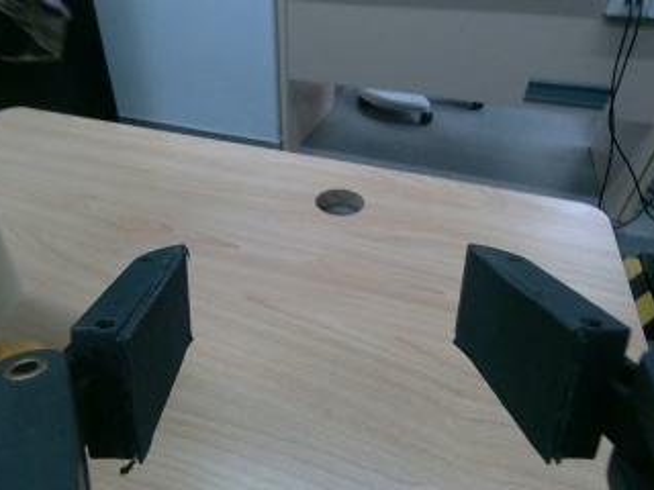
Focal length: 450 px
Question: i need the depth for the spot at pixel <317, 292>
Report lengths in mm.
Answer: 349 mm

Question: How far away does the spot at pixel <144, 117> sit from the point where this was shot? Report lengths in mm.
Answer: 1858 mm

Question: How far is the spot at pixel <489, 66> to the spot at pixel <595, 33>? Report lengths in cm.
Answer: 25.6 cm

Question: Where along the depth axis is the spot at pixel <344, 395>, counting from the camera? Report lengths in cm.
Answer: 28.0 cm

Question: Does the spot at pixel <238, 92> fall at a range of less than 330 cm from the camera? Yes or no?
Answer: yes

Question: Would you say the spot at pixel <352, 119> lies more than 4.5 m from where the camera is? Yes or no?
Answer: no

